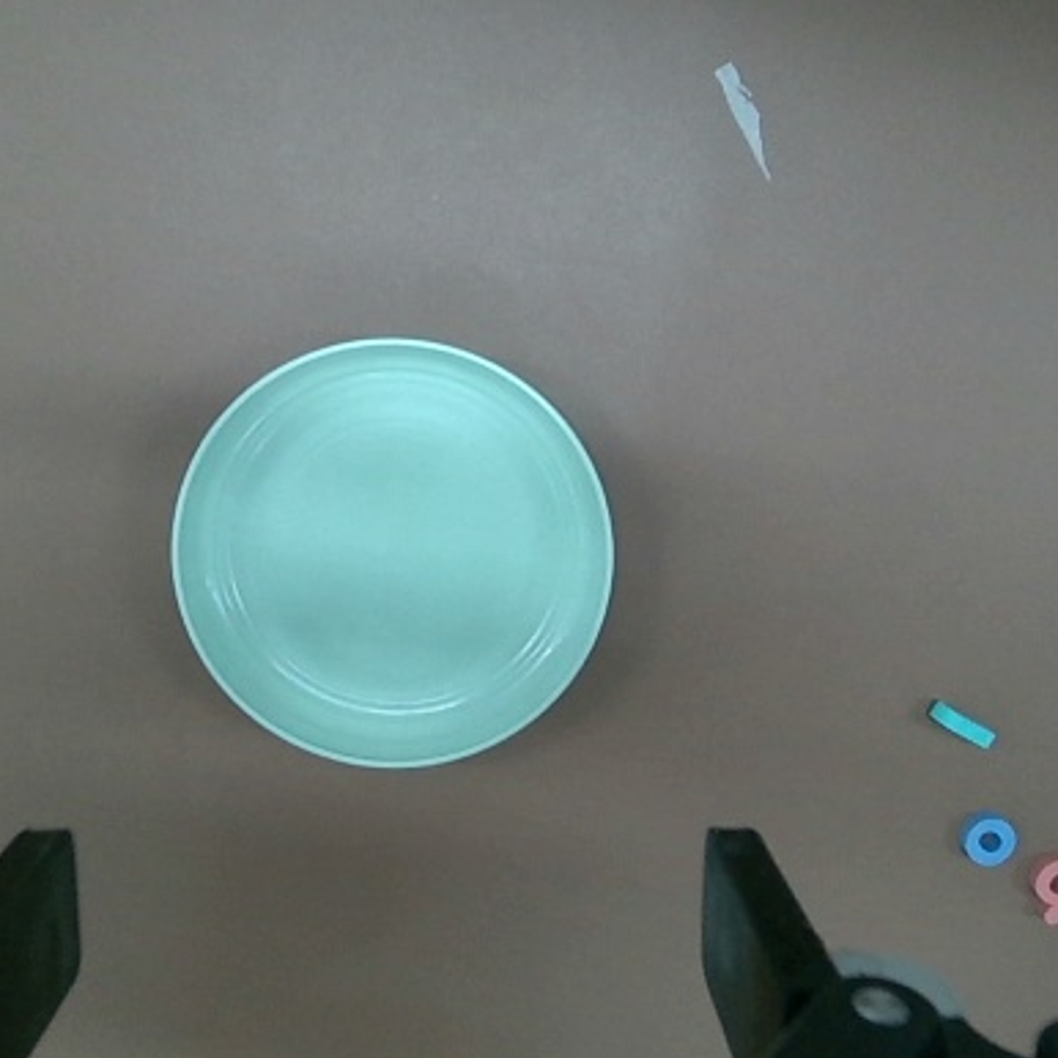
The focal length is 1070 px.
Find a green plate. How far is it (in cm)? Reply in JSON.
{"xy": [393, 522], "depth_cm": 49.7}
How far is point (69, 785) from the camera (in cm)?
52.2
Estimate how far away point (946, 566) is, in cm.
50.3
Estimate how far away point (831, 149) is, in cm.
47.6
